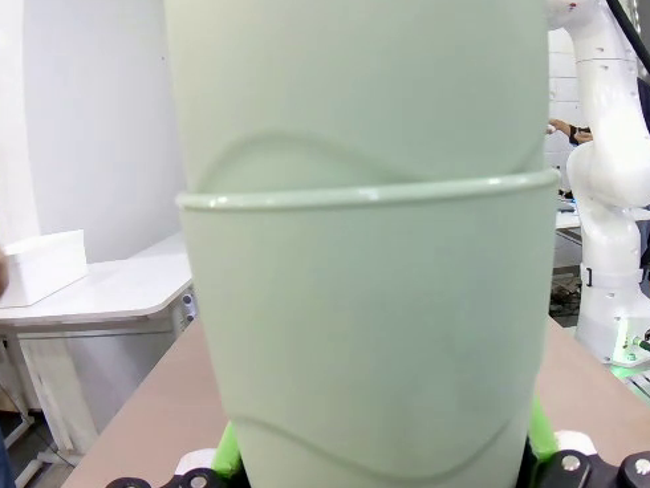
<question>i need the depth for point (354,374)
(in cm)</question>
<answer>Around 7.2 centimetres</answer>
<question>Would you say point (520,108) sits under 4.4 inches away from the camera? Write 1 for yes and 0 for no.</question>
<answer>1</answer>
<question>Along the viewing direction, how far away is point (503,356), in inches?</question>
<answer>Around 3.0 inches</answer>
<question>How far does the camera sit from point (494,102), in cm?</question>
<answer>Around 6.5 centimetres</answer>
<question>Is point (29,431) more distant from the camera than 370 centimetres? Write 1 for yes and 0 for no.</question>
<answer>0</answer>
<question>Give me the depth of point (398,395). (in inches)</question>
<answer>Around 2.9 inches</answer>
